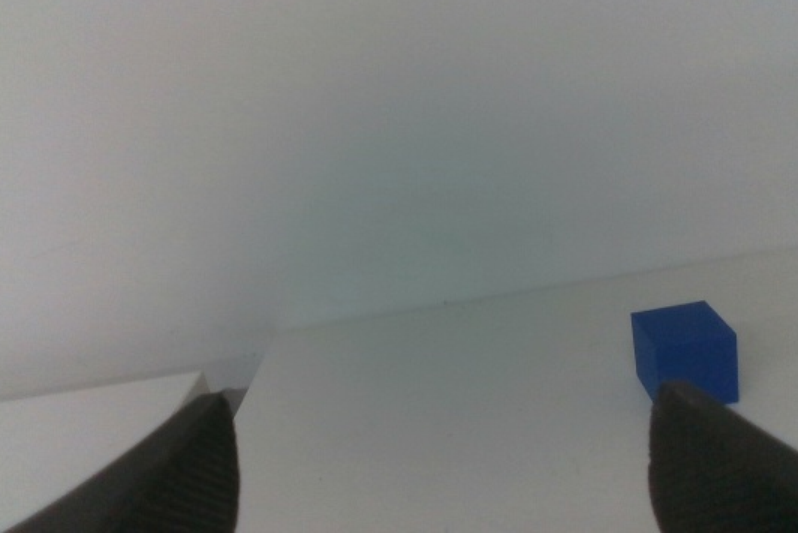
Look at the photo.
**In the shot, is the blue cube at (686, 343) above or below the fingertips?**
above

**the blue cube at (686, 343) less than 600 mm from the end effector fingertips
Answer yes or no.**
yes

